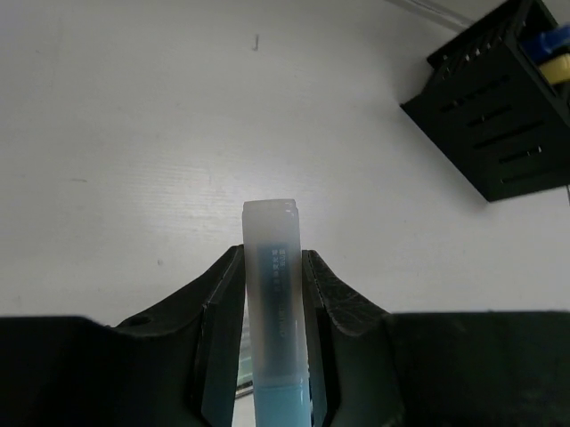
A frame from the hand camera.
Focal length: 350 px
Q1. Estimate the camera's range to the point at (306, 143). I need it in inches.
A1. Close to 13.6 inches.

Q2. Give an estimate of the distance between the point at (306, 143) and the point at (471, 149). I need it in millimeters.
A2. I get 210 millimeters.

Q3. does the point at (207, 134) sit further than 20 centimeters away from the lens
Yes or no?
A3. yes

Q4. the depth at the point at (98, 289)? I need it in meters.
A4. 0.242 meters from the camera.

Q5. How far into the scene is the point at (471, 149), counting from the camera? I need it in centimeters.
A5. About 41.1 centimeters.

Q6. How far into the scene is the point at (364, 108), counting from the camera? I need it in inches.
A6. 15.4 inches.

